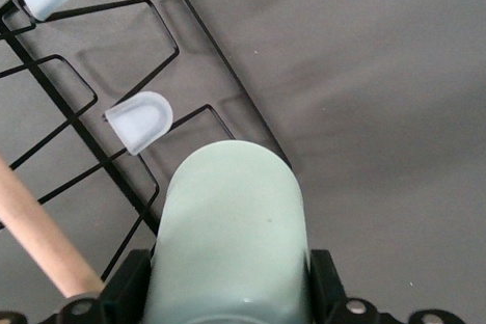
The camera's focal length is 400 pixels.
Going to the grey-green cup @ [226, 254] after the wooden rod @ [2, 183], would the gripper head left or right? Right
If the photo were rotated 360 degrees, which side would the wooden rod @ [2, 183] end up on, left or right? Left
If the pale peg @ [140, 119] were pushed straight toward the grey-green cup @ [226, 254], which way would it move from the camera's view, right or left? Right
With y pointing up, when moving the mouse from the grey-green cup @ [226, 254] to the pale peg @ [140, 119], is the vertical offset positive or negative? Positive
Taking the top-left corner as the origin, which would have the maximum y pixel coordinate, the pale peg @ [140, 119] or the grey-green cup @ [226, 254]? The grey-green cup
